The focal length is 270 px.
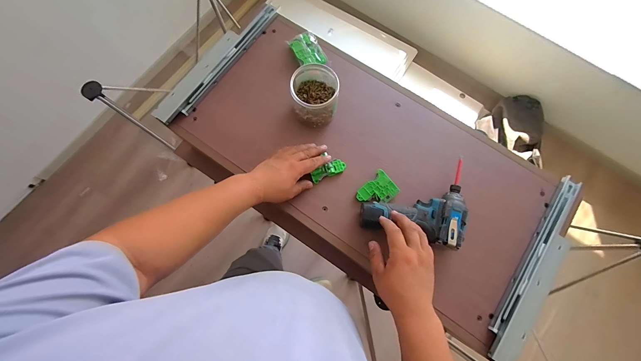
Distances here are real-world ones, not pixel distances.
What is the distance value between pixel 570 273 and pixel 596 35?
5.535 ft

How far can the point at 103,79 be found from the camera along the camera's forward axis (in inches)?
54.53

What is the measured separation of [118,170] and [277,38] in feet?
4.612

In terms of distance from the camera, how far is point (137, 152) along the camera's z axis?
5.177ft

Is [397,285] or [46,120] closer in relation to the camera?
[397,285]

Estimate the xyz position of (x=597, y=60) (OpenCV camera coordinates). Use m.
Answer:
(1.859, -0.805, 1.815)

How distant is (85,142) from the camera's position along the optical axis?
154.0cm

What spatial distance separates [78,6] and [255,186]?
4.079 ft

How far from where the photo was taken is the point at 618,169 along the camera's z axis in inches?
61.78

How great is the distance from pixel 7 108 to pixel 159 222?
1262 millimetres

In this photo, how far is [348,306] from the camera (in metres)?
1.315

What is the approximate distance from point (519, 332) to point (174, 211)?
2.096 ft

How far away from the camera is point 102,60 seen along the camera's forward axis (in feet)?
4.331

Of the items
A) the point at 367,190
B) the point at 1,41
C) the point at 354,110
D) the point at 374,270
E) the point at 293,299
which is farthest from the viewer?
the point at 1,41

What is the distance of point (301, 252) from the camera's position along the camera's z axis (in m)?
1.415

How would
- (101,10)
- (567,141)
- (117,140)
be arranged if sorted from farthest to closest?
(567,141)
(117,140)
(101,10)

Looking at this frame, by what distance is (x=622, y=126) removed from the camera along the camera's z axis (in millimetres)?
1686

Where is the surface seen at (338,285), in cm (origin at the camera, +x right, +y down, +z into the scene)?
(8.8, 52.3, 135.4)

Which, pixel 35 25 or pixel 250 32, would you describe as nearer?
pixel 250 32

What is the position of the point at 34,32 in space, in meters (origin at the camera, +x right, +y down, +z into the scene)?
(-0.970, -0.501, 0.917)

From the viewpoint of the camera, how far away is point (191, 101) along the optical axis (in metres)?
0.626

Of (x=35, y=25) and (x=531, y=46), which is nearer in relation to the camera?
(x=35, y=25)

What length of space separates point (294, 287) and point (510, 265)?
0.467 meters
